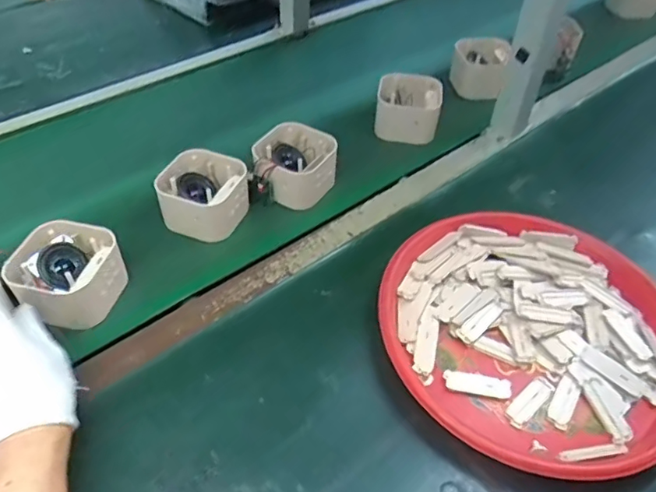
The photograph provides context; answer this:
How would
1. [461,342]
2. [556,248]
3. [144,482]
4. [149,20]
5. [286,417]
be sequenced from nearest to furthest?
[144,482], [286,417], [461,342], [556,248], [149,20]

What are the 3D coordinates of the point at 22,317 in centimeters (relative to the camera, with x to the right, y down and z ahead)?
(-24.9, 5.8, 43.6)

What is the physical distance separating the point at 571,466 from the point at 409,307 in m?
0.194

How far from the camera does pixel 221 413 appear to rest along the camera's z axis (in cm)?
46.6

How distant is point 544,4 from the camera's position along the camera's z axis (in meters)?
0.657

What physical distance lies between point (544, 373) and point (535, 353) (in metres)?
0.019

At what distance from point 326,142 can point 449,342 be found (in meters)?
0.296

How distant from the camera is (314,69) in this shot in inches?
42.31

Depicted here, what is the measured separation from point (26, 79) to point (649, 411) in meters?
0.938

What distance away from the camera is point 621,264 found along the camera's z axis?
0.562 m

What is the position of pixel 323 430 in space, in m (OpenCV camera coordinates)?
(-0.004, 0.158, 0.459)

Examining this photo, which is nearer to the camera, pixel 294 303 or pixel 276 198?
pixel 294 303

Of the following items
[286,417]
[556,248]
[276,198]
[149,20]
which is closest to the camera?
[286,417]

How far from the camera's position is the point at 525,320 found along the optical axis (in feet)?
1.732

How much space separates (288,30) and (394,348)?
2.341ft

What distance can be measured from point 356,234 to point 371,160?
23.7 cm

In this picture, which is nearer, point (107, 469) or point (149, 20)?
point (107, 469)

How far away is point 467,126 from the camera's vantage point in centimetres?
85.7

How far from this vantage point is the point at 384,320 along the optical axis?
507 millimetres

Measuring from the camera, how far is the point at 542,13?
665mm

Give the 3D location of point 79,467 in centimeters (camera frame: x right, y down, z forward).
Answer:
(-19.2, 17.1, 41.4)

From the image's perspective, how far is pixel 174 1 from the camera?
3.474 feet

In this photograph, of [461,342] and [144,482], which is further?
[461,342]
